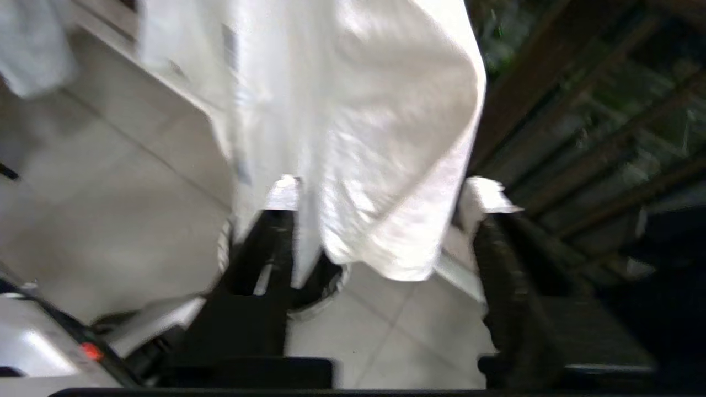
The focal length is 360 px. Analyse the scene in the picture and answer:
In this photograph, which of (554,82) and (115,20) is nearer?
(554,82)

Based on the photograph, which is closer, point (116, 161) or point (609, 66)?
point (609, 66)

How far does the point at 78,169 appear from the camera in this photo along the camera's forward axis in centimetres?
127.4

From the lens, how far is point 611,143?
724 millimetres

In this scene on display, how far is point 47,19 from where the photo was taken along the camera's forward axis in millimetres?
891

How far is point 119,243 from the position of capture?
1.188 metres

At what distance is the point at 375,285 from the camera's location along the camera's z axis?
4.347 feet

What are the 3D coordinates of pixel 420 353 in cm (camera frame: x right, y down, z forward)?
(23.1, 52.7, 122.3)

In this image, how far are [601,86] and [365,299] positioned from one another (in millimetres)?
956

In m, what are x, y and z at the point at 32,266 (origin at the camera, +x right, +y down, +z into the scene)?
(-1.006, 0.206, 1.102)

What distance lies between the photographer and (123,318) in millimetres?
986

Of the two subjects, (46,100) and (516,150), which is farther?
(46,100)

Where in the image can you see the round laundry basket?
[317, 307]

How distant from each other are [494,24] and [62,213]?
1415mm

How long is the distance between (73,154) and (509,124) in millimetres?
1473

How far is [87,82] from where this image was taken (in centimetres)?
144.8

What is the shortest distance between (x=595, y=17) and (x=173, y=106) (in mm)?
1465

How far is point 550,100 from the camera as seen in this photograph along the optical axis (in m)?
0.729
